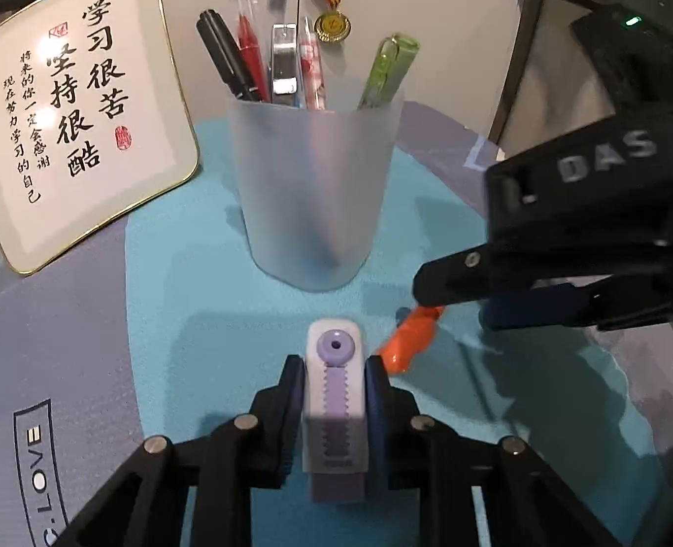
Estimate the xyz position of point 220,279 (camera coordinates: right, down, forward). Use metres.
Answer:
(-0.065, 0.003, 0.160)

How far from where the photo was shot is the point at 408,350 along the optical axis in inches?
5.06

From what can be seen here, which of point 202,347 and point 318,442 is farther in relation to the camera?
point 202,347

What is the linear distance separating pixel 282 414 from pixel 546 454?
126mm

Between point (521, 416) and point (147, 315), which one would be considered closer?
point (521, 416)

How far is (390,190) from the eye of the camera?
228 millimetres

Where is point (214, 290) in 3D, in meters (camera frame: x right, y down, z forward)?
(-0.066, 0.009, 0.154)

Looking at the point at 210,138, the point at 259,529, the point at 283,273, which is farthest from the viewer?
the point at 210,138

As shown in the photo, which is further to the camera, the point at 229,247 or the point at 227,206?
the point at 227,206

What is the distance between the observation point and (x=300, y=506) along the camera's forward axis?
88mm

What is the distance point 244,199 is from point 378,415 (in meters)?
0.109

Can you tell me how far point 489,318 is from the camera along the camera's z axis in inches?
5.56

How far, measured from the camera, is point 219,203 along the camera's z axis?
0.672ft

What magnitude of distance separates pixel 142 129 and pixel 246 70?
0.142m

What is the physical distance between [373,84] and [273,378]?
0.404 feet

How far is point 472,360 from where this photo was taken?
5.33 inches

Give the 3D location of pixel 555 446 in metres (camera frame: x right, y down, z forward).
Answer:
(0.108, 0.083, 0.101)

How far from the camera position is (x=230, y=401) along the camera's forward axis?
11.6cm

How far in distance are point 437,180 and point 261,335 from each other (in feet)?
0.652

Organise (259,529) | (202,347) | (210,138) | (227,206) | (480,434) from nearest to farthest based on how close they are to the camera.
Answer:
(259,529) → (480,434) → (202,347) → (227,206) → (210,138)

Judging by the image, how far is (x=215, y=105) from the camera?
0.448 meters

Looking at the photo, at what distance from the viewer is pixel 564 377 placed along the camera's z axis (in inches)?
4.99

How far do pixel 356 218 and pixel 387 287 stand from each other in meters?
0.049
